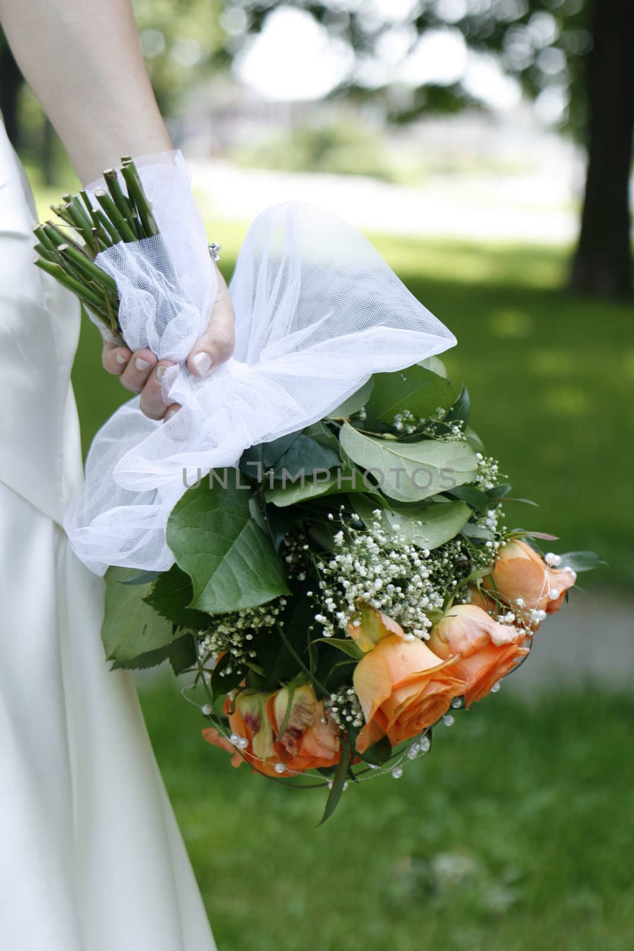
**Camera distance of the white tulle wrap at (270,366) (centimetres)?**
94.3cm

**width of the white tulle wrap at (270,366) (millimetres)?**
257mm

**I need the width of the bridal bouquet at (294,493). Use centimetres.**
23.4cm

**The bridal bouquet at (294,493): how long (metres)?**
0.392m

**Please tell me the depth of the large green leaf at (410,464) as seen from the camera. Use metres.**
0.924m

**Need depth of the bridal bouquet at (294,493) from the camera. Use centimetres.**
89.0cm

